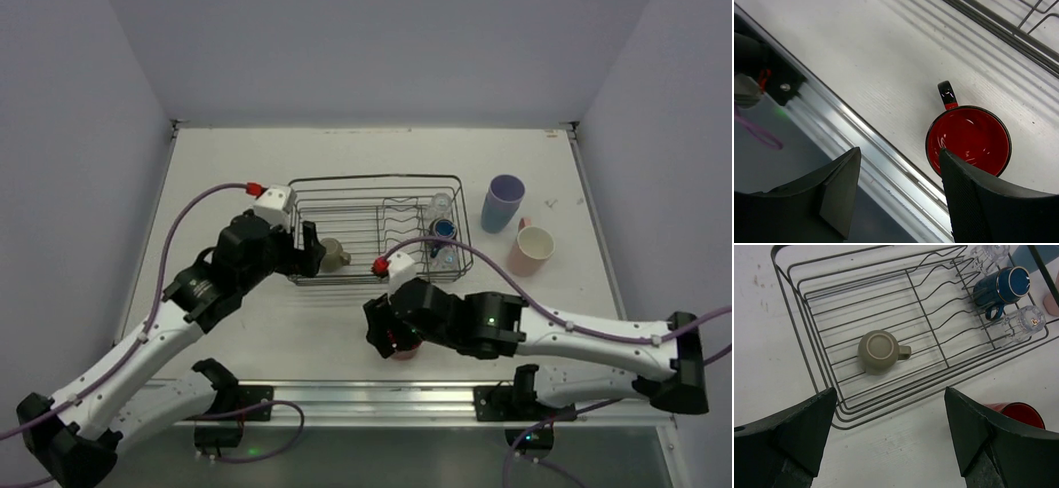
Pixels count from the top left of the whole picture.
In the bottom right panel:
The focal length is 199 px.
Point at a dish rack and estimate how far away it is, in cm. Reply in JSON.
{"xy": [810, 363], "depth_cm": 33.4}
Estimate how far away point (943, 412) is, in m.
0.367
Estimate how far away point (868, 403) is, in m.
0.342
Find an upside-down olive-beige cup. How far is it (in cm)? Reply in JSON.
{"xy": [879, 351], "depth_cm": 28.7}
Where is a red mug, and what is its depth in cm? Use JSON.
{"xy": [1016, 412], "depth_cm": 32.9}
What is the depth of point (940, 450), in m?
0.352
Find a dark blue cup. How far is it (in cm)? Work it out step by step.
Location: (1003, 287)
Opposite edges: (989, 275), (1014, 303)
Size in the image = sqrt((1014 - 989)^2 + (303 - 275)^2) = 38 px
Actual size: about 6.7 cm
Depth = focal length * actual size / size in the image = 199 * 6.7 / 38 = 35.1 cm
